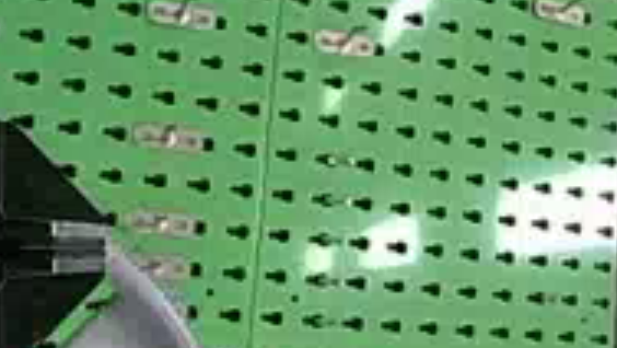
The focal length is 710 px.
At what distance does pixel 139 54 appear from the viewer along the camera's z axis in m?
0.866

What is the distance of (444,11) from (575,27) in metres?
0.196

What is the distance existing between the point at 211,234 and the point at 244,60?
21.5 centimetres

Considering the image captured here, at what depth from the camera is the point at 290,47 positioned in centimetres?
90.0

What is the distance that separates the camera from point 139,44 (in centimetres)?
86.9

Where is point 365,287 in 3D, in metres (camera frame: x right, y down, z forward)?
(0.073, 0.141, 0.868)

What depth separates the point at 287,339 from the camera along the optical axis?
840 millimetres

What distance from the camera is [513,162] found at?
92.7 cm

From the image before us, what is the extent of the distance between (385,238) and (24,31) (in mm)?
478

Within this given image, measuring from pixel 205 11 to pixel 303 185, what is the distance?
0.238 m

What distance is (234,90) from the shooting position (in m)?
0.879

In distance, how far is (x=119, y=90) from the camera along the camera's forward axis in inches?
34.23

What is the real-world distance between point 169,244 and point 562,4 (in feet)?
2.042

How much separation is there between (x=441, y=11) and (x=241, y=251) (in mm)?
409

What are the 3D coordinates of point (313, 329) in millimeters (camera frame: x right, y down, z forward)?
(7, 189, 847)

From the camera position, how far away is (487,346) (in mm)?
881

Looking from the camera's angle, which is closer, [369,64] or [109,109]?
[109,109]

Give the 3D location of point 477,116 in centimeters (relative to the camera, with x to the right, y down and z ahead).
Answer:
(22.4, -7.5, 92.8)

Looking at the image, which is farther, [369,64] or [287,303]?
[369,64]

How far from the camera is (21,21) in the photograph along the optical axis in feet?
2.788
